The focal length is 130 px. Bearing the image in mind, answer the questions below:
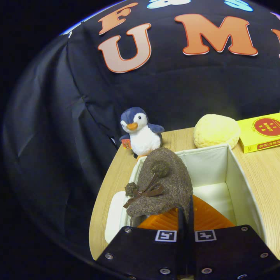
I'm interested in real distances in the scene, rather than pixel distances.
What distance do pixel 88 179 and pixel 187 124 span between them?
2.403 feet

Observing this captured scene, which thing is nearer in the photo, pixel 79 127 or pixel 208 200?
pixel 208 200

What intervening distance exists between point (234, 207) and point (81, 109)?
0.874m

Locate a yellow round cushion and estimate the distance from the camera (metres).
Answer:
[216, 130], 0.325 metres

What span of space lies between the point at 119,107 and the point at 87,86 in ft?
0.911

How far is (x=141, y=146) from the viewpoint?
46.9cm

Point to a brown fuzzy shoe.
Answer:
(163, 182)

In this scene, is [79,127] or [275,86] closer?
[275,86]

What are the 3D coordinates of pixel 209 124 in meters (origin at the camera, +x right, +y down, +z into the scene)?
(0.211, -0.056, 0.350)

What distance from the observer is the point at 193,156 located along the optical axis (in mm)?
228

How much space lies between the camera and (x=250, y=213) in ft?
0.311

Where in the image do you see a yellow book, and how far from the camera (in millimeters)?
[268,132], 276 millimeters

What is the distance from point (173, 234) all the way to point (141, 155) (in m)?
0.439

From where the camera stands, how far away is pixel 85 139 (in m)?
0.753

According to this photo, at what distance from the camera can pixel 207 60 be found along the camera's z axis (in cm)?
40.4

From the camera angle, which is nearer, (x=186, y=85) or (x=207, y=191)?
(x=207, y=191)

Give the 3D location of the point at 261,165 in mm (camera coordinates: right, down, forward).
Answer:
(367, 92, 254)

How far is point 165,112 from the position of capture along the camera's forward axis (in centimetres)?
65.8

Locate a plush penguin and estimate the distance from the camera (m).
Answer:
(140,132), 0.456 m

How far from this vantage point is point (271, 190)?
0.567ft

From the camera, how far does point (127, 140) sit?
0.507 metres

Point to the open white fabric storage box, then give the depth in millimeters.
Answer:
(237, 182), 158 millimeters
